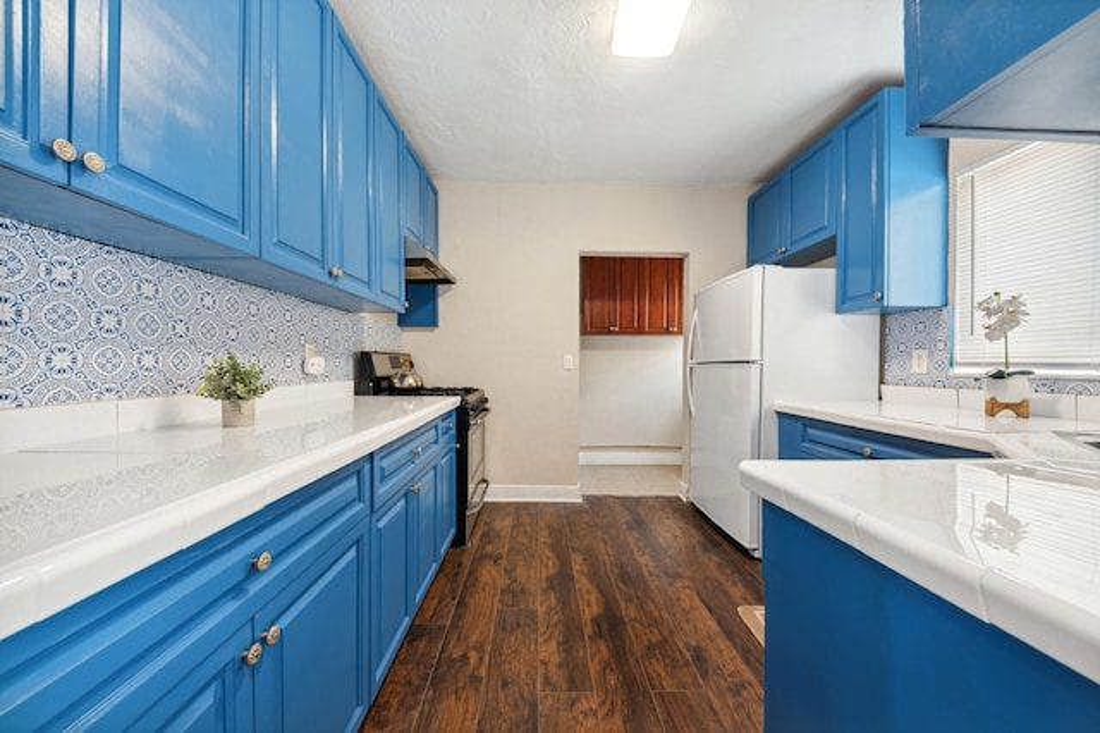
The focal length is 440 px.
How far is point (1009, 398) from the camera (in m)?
1.597
